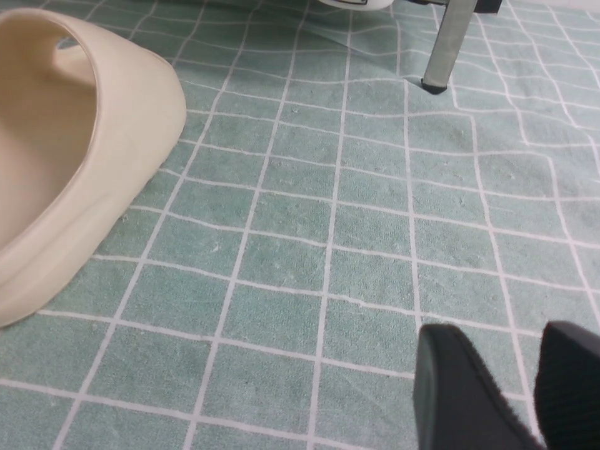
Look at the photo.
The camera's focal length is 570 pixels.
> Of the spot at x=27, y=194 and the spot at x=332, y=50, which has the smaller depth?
the spot at x=27, y=194
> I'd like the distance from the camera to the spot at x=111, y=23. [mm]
approximately 565 mm
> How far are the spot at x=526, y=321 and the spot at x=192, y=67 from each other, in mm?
approximately 349 mm
